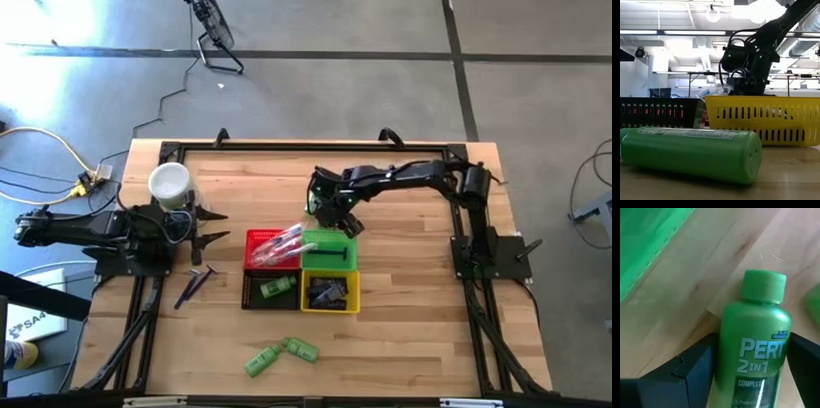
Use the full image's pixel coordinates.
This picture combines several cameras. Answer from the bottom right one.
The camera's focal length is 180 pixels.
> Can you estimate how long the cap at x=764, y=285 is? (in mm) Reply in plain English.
The actual length of the cap at x=764, y=285 is close to 21 millimetres.
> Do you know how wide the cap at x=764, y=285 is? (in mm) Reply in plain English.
The estimated width of the cap at x=764, y=285 is 15 millimetres.
